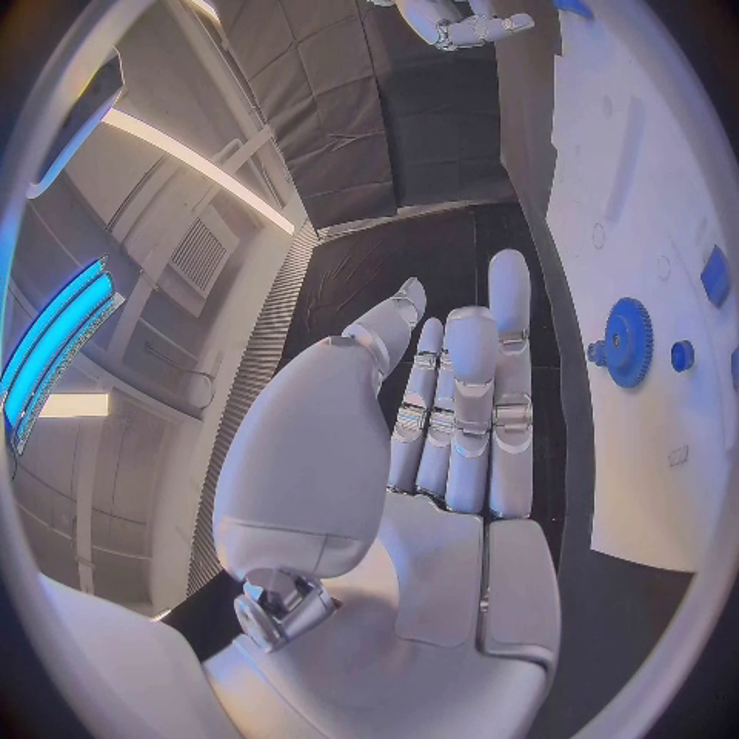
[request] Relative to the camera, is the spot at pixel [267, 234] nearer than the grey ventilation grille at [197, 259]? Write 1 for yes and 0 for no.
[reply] 0
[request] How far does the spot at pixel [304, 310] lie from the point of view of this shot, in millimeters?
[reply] Approx. 1247 mm.
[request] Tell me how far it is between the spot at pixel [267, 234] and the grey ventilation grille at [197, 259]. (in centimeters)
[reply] Approx. 83.7 cm.
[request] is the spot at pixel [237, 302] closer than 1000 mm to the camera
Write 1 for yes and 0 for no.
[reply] 0
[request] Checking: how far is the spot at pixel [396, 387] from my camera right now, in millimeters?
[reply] Approx. 828 mm.
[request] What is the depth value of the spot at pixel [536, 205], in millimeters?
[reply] Approx. 287 mm.
